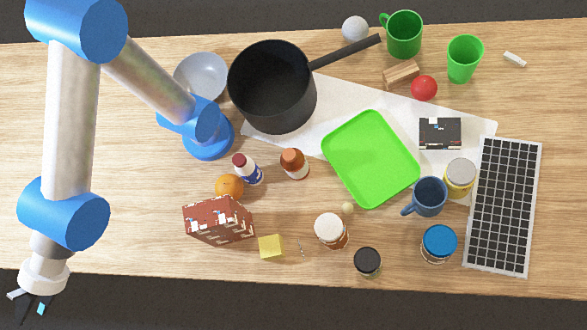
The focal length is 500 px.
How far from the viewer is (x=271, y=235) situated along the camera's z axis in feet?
3.635

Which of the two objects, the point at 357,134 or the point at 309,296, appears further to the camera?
the point at 309,296

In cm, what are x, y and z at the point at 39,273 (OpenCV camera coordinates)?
(-42.6, 18.3, 84.3)

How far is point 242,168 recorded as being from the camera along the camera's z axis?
109.9cm

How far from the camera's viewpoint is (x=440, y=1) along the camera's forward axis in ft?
6.524

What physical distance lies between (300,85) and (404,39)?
28.1 centimetres

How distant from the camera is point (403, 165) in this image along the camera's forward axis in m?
1.144

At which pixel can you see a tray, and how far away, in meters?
(370,159), 1.164 meters

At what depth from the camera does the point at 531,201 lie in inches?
41.50

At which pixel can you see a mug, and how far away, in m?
(427, 196), 1.111 m

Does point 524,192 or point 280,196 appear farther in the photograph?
point 280,196

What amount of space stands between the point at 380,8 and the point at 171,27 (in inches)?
35.36

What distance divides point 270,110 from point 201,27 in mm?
1080

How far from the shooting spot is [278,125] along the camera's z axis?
1.177 meters

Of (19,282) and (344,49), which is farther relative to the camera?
(344,49)

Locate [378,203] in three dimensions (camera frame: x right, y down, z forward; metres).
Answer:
(0.193, 0.087, 1.128)

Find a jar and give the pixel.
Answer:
(459, 177)

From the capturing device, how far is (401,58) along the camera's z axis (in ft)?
4.035

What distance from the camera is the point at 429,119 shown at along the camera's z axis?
3.738 feet

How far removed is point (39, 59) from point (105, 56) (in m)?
0.831

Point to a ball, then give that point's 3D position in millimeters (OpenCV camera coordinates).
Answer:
[355,29], at (149, -325, 1213)
